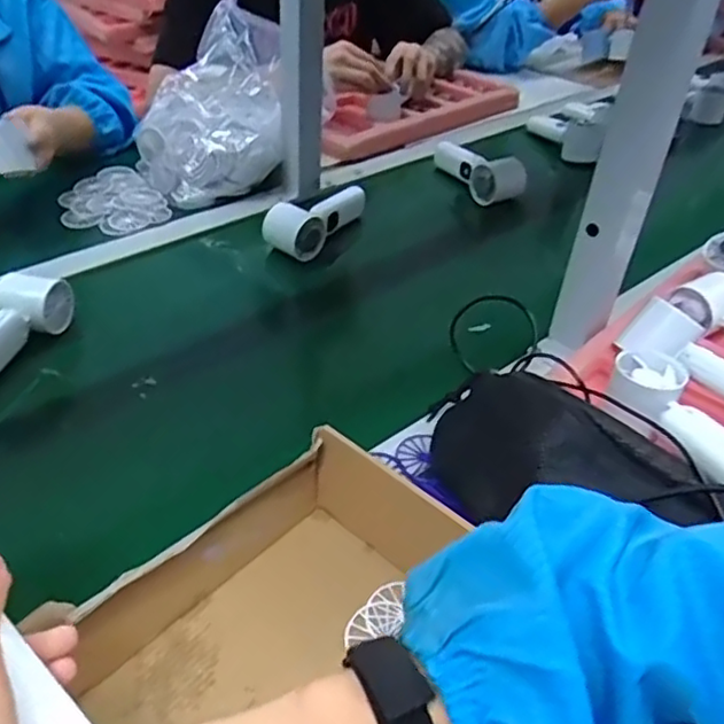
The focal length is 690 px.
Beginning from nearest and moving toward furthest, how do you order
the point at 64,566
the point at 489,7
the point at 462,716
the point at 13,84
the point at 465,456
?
the point at 462,716 < the point at 465,456 < the point at 64,566 < the point at 13,84 < the point at 489,7

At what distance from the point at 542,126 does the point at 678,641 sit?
1002mm

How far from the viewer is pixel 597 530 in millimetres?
324

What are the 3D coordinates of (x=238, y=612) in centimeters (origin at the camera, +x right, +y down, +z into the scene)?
(-8.0, 16.0, 43.6)

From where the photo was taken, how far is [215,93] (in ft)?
3.20

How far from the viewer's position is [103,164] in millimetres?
968

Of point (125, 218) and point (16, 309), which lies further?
point (125, 218)

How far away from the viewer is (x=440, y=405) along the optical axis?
23.40 inches

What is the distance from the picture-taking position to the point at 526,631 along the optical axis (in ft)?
0.91

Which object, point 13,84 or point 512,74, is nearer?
point 13,84

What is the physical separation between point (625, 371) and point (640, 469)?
11.9 cm

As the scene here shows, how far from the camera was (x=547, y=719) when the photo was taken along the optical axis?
0.885 ft

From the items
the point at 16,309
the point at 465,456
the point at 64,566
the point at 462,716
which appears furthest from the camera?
the point at 64,566

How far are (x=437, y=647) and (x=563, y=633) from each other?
55 mm

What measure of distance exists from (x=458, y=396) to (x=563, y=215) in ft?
2.25

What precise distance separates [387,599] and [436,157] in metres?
0.76

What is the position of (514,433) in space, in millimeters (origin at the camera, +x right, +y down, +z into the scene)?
(109, 51, 501)

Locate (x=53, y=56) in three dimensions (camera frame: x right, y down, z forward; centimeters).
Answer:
(-45.3, -44.8, 99.5)

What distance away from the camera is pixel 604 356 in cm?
63.1

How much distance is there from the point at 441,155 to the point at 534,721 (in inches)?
34.90

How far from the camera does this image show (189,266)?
0.89 m

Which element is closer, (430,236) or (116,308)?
(116,308)

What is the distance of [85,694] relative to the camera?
0.38 metres
